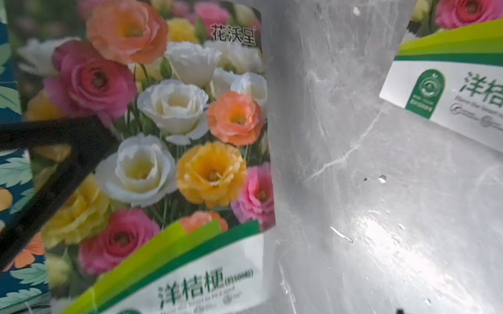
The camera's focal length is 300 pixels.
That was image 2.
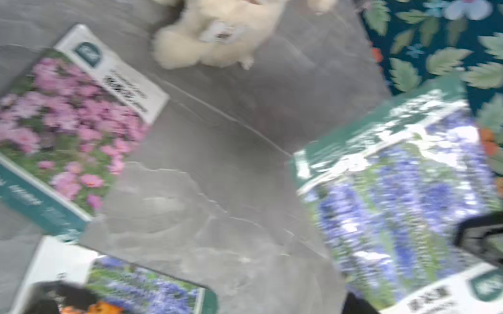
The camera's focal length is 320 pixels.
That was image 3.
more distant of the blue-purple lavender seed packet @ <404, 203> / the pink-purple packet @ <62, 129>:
The pink-purple packet.
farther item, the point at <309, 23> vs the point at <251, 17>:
The point at <309, 23>.
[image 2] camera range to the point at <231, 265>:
17.2 cm.
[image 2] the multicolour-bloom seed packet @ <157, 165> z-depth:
16.1 cm.
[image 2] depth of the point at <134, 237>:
15.8 cm.
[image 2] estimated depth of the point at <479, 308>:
14.3 cm.
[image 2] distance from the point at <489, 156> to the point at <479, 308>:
8.1 cm.
